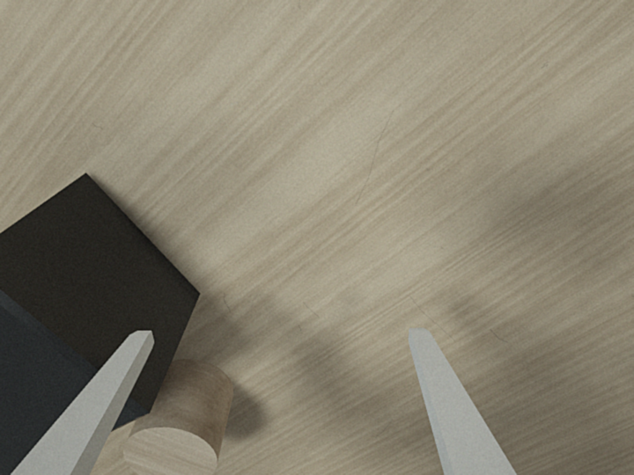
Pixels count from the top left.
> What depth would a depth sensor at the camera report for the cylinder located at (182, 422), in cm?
14
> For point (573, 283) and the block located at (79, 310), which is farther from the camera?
point (573, 283)
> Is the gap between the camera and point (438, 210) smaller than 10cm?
Nope.
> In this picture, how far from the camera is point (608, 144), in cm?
12
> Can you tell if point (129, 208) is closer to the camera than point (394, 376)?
Yep.
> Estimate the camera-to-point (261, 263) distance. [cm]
14
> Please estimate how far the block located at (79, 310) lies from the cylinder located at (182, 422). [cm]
6
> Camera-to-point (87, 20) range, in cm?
10
